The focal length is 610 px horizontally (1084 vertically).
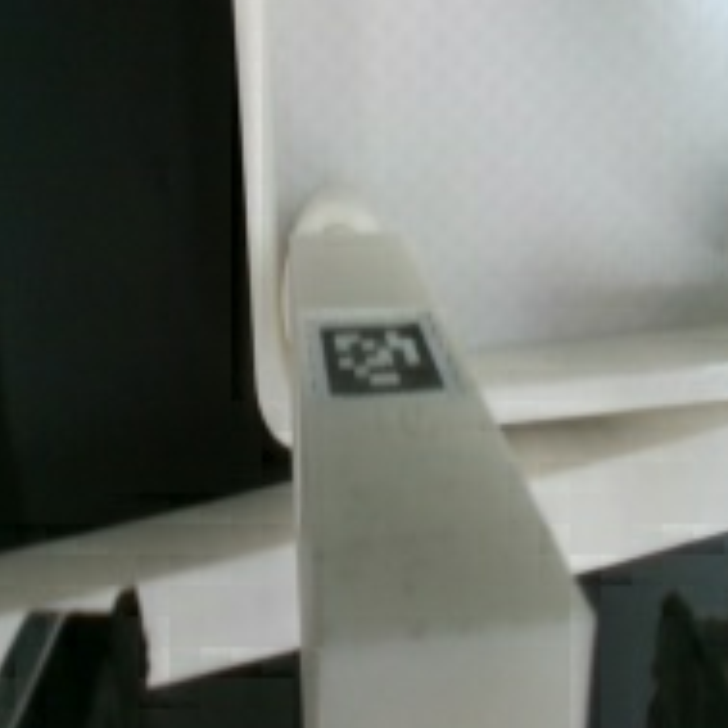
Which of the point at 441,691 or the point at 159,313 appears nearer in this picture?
the point at 441,691

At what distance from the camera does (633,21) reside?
195mm

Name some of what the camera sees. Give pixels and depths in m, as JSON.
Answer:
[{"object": "tagged leg post", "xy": [406, 487], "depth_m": 0.081}]

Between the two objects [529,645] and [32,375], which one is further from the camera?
[32,375]

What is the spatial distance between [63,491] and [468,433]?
169 mm

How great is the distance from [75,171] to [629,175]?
0.181m

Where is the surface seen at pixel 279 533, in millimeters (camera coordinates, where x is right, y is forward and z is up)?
(-27, 193, -30)

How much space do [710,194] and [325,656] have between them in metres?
0.193

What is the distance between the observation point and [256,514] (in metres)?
0.204

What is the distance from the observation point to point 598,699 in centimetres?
23.5

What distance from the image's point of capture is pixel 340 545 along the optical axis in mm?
73

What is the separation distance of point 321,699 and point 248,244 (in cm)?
14.9

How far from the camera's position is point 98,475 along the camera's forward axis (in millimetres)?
211

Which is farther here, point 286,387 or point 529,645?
point 286,387

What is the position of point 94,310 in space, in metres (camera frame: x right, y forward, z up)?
(-0.089, 0.202, 0.010)

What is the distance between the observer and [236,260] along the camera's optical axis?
20.2 centimetres

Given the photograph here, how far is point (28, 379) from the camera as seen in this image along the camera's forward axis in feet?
0.669

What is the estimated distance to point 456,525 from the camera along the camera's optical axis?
76mm
